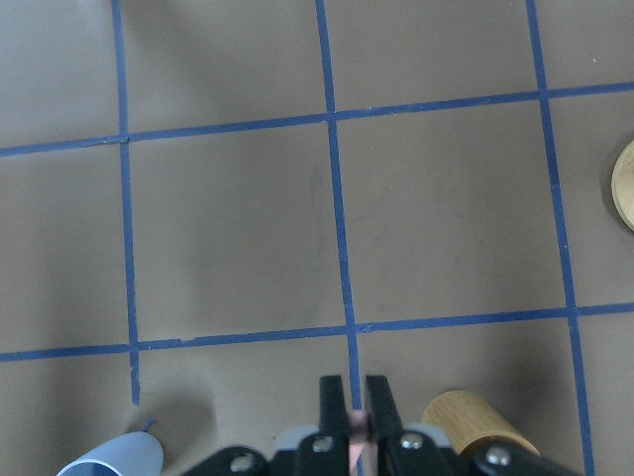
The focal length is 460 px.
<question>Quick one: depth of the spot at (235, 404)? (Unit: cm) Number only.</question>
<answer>50.8</answer>
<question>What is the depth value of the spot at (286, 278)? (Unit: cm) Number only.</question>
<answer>51.3</answer>
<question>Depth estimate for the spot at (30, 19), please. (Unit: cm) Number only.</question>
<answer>55.3</answer>
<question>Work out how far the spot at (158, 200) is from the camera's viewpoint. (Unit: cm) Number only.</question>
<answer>52.9</answer>
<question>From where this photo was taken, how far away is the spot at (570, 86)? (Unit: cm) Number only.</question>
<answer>50.8</answer>
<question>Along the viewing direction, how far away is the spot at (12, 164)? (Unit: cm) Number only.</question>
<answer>54.2</answer>
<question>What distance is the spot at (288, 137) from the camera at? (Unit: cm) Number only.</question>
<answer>52.4</answer>
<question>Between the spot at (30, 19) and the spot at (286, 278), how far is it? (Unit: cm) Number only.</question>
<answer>44.3</answer>
